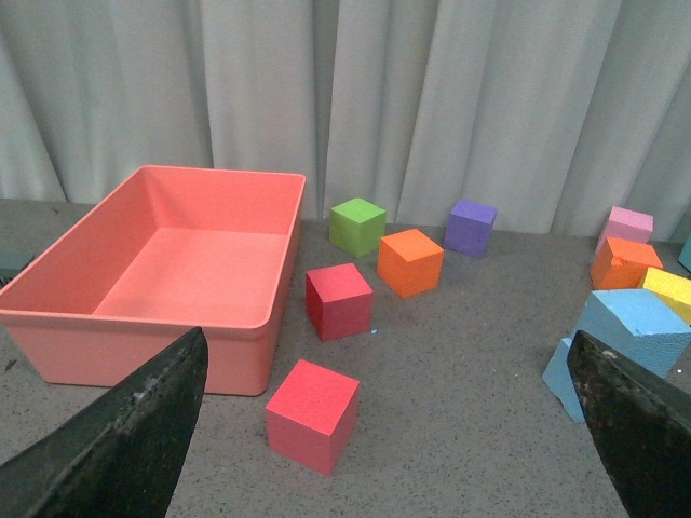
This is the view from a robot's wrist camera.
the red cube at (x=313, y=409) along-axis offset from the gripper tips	0.167 meters.
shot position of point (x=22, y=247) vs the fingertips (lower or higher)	Higher.
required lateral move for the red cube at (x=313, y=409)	Left.
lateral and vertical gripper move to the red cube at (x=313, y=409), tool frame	0.034 meters to the left, 0.208 meters down.
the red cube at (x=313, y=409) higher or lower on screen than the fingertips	Lower.
